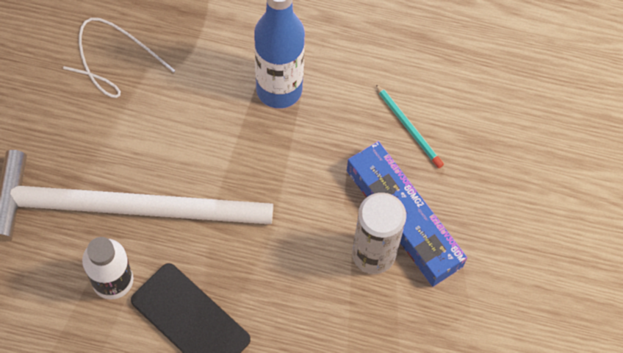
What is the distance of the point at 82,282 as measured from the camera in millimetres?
1405

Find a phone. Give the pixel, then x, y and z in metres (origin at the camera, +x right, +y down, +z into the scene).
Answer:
(188,314), at (-0.145, 0.162, 1.384)

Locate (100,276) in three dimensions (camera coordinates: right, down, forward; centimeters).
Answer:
(-23.8, 11.2, 132.8)

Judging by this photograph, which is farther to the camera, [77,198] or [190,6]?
[190,6]

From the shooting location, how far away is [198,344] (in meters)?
1.370

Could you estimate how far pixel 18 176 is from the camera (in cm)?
143.4

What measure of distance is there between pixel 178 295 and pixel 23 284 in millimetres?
187

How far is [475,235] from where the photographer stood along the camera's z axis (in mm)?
1442

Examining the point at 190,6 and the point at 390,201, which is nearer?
the point at 390,201

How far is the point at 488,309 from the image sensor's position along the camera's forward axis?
1.404 metres

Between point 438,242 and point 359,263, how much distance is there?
0.318 ft

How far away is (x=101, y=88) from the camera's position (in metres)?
1.506

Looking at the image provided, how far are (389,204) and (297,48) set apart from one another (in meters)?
0.221

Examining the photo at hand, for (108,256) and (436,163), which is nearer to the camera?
(108,256)

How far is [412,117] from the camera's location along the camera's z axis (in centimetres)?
150.5

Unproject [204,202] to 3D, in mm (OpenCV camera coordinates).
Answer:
(-129, 32, 1423)

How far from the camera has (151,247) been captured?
142.5cm

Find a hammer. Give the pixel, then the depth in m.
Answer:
[112,201], 1.420 m

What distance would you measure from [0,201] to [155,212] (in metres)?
0.186
